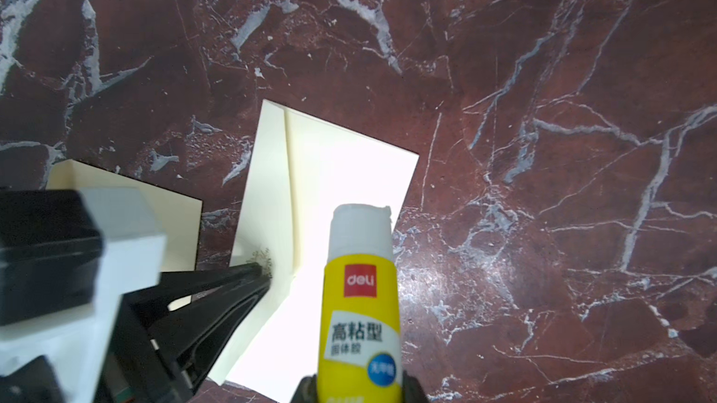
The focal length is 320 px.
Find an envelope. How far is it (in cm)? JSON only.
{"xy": [319, 167], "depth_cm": 22.0}
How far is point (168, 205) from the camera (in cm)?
24.4
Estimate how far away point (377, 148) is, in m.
0.21
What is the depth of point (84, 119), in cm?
23.9
